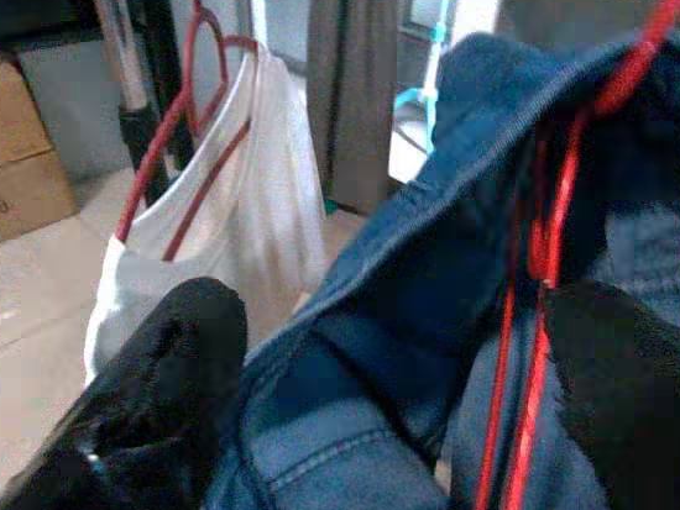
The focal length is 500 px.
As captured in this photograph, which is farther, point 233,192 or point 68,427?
point 233,192

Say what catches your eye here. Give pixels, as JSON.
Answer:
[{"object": "red hanger", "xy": [534, 380]}]

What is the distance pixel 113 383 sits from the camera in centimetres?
6.6

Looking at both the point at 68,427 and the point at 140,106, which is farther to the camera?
the point at 140,106

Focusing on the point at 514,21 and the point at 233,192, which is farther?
the point at 514,21

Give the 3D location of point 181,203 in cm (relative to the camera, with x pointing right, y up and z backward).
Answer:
(-11.2, 3.7, -35.7)

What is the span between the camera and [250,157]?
18.16 inches

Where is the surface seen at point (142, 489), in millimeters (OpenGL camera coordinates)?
(-24, -29, -62)

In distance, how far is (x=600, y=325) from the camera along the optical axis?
8.3cm

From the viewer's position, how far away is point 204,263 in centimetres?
38.2

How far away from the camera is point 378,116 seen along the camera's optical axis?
114.3cm

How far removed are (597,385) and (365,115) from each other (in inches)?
43.61

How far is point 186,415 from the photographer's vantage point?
7.1cm

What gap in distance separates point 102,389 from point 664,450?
76 mm

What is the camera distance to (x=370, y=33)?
3.423 feet

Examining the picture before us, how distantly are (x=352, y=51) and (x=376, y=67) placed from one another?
0.061 metres

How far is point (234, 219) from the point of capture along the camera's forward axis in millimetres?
450
